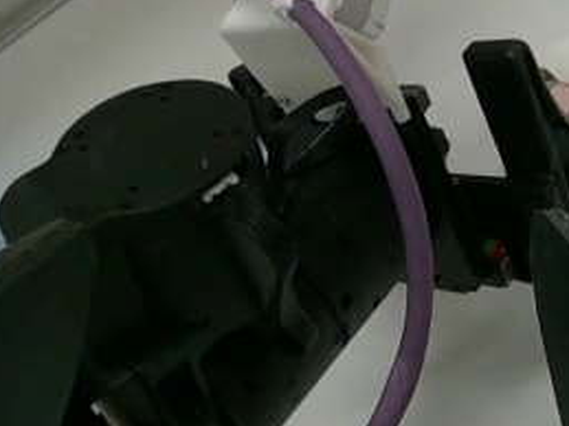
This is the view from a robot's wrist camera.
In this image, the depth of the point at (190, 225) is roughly 22.6 cm.
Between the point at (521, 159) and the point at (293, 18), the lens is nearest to the point at (293, 18).
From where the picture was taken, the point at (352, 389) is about 44.0 cm away.
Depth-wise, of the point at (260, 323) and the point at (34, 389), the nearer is the point at (34, 389).
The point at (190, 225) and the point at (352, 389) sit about 23.8 cm from each other.
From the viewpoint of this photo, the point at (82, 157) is 23.5 cm away.
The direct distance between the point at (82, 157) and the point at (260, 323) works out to 7.2 cm.
